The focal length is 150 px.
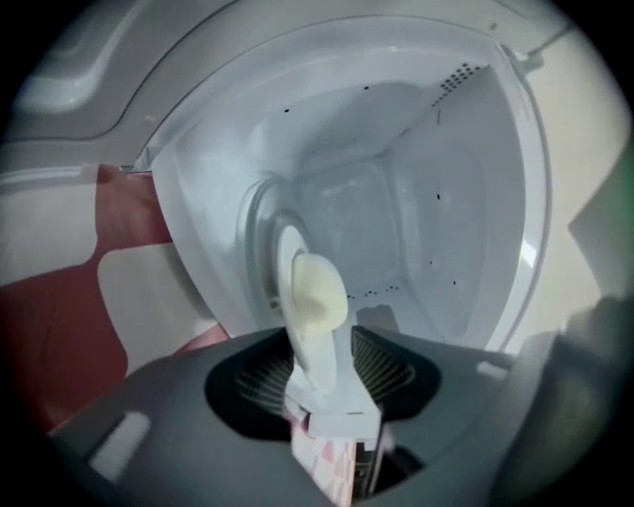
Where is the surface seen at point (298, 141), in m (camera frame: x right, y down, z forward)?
(-0.021, -0.128, 0.147)

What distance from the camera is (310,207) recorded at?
30.5 cm

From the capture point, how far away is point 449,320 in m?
0.164

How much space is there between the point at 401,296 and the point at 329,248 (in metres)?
0.191

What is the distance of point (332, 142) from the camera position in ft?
0.623

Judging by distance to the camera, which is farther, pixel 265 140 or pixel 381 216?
pixel 381 216

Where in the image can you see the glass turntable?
[259,248]

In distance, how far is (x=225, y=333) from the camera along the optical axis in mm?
111

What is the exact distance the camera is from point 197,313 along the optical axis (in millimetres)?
94

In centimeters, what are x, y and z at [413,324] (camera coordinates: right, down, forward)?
(16.5, 12.2, 21.5)

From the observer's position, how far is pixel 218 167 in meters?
0.086

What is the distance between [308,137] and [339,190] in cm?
15.0

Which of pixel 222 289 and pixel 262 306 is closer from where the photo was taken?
pixel 222 289

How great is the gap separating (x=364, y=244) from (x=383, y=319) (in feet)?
0.531

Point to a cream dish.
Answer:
(314, 294)

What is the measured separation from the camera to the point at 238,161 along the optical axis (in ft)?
0.340

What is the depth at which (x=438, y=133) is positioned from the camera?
0.369ft

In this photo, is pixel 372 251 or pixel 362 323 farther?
pixel 372 251

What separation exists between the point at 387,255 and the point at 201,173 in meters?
0.350
